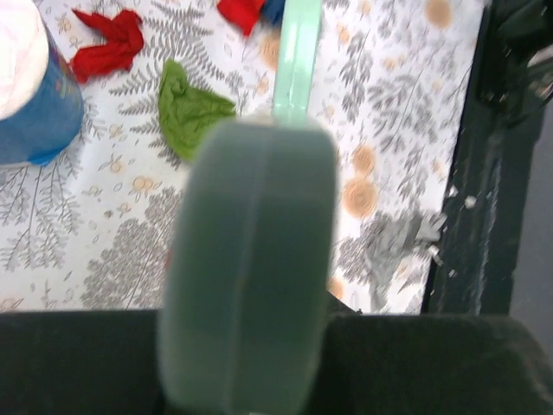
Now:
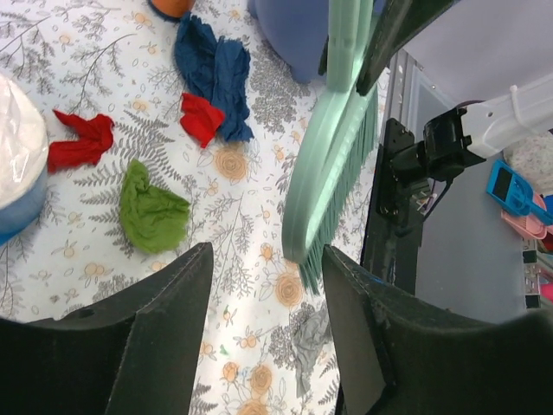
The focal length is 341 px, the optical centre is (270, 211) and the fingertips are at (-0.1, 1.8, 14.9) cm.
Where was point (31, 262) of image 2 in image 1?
[81, 179]
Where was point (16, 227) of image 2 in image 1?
[58, 143]
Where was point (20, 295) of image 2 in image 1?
[77, 211]
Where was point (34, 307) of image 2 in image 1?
[91, 222]
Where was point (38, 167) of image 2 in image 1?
[37, 66]
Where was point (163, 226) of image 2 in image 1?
[207, 132]
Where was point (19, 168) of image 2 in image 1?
[9, 66]
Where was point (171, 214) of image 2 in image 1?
[216, 118]
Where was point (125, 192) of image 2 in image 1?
[161, 97]
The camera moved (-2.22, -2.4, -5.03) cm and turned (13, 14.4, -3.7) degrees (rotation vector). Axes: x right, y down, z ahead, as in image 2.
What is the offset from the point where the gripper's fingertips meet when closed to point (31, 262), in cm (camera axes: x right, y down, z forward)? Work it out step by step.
Same point in image 1: (81, 179)
Lens distortion: small
Without the rotation = (81, 179) rotated by (-13, -14.4, 3.7) degrees = (-52, 241)
Shift in x = -52 − 31 = -83 px
Pixels from centre = -52 − 270 = -322 px
Depth = (focal length × move right − pixels from centre × move ahead) / shift = (341 × (-2.22) − (-322) × (-5.03)) / (-83) = (-757.02 − 1619.66) / (-83) = -2376.68 / (-83) = 28.6 cm
Right of the camera ≈ -20.3 cm
Down from the camera ≈ 4.4 cm
From the fingertips = (right, down, depth) − fingertips = (-20.3, 4.4, 28.6) − (-0.1, 1.8, 14.9) = (-20.2, 2.6, 13.7) cm
Would the fingertips close on that exact spot? no
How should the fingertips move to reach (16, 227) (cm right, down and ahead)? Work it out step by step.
Same point in image 1: (58, 143)
Lens distortion: small
Without the rotation = (58, 143) rotated by (-13, -14.4, 3.7) degrees = (-74, 196)
Shift in x = -74 − 16 = -90 px
Pixels from centre = -74 − 270 = -344 px
Depth = (focal length × move right − pixels from centre × move ahead) / shift = (341 × (-2.22) − (-344) × (-5.03)) / (-90) = (-757.02 − 1730.32) / (-90) = -2487.34 / (-90) = 27.6 cm
Right of the camera ≈ -20.9 cm
Down from the camera ≈ 1.3 cm
From the fingertips = (right, down, depth) − fingertips = (-20.9, 1.3, 27.6) − (-0.1, 1.8, 14.9) = (-20.8, -0.5, 12.7) cm
Would the fingertips close on that exact spot? no
